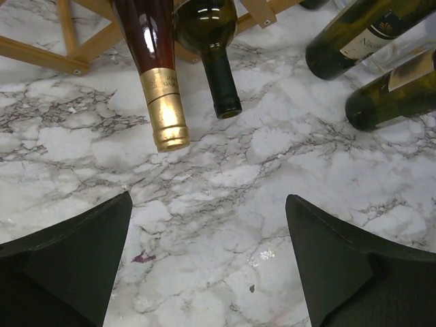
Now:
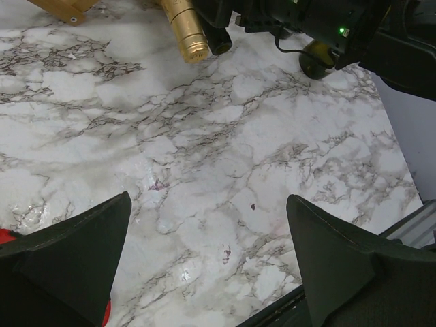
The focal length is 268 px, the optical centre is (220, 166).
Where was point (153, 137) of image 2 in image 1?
[146, 202]
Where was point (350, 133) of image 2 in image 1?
[401, 201]
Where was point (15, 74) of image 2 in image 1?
[12, 131]
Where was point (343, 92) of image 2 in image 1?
[400, 146]
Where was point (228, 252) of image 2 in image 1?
out of view
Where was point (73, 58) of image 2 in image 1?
[73, 113]
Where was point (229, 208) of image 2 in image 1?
[222, 289]
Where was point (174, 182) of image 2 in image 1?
[162, 255]
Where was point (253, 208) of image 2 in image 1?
[251, 290]
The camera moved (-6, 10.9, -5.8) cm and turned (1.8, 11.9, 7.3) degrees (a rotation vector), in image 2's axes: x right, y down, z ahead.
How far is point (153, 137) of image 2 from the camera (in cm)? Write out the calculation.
Same point in image 1: (146, 202)
Lens distortion: small
Without the rotation = (146, 202) rotated by (-1.8, -11.9, -7.3) degrees = (87, 228)
Parallax in y = 228 − 137 = 91 px
Pixels from centre = 228 − 166 = 62 px
Depth = (focal length × move down − pixels from centre × move ahead) ÷ parallax = (268 × 10.9 − 62 × (-5.8)) ÷ 91 = (2921.2 − (-359.6)) ÷ 91 = 3280.8 ÷ 91 = 36.1 cm
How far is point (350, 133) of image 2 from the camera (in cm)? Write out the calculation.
Same point in image 1: (401, 201)
Lens distortion: small
Without the rotation = (401, 201) rotated by (-1.8, -11.9, -7.3) degrees = (333, 188)
Parallax in y = 188 − 133 = 55 px
Pixels from centre = 188 − 166 = 22 px
Depth = (focal length × move down − pixels from centre × move ahead) ÷ parallax = (268 × 10.9 − 22 × (-5.8)) ÷ 55 = (2921.2 − (-127.6)) ÷ 55 = 3048.8 ÷ 55 = 55.4 cm
